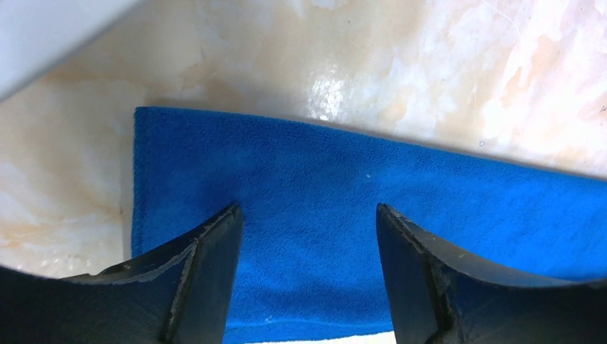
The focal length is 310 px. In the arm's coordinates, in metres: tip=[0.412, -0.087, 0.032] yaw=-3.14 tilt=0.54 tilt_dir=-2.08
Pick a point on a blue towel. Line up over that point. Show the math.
Blue towel: at (308, 175)
Where the gripper would land: (301, 199)
Error right in the image ≈ 0.003 m
Error up in the image ≈ 0.013 m
Image right, in the arm's axes = (cos(yaw), sin(yaw)) = (cos(-3.14), sin(-3.14)) = (-1.000, -0.002)
Image up, in the arm's axes = (-sin(yaw), cos(yaw)) = (0.002, -1.000)
Move = error right × image right + error up × image up = 0.003 × (-1.000, -0.002) + 0.013 × (0.002, -1.000) = (-0.003, -0.013) m
Goal = tip + move = (0.412, -0.087) + (-0.003, -0.013) = (0.409, -0.100) m
Distance to move = √((-0.003)² + (-0.013)²) = 0.013 m
Lined up before moving (within 0.02 m)? 0.013 < 0.02, so yes
